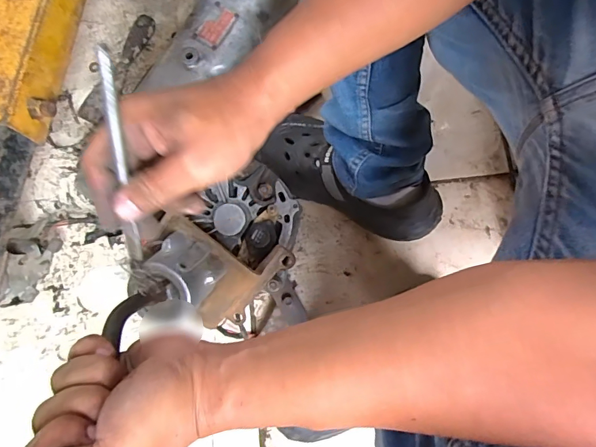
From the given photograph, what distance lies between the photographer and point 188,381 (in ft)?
0.742

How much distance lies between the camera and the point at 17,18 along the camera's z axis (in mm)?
502

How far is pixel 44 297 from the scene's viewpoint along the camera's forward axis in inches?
23.36

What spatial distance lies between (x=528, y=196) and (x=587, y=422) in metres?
0.175

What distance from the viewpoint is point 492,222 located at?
598 mm

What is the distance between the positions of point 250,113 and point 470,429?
0.688 ft

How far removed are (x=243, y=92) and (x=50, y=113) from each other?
15.13 inches

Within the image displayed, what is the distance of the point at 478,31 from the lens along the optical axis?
1.059 ft

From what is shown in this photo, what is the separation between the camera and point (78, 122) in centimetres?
65.0

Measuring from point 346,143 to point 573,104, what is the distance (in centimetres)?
23.2

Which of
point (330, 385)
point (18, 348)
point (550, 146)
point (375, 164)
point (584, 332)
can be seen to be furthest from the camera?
point (18, 348)

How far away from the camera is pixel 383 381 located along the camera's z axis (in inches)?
8.08

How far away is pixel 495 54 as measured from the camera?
12.76 inches

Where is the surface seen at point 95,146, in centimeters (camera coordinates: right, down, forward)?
(-11.9, -4.5, 24.7)

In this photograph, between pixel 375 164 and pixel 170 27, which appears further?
pixel 170 27

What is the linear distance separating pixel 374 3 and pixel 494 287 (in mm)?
183

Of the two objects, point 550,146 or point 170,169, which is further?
point 550,146

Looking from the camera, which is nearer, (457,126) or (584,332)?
(584,332)

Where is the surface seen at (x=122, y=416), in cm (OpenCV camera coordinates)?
(-8.5, 9.3, 20.4)

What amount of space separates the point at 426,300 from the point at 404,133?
11.47 inches

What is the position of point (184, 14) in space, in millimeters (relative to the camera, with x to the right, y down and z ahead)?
(-188, -349, 691)

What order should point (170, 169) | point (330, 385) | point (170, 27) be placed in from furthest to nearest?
point (170, 27), point (170, 169), point (330, 385)

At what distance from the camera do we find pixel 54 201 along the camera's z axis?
62.5 centimetres
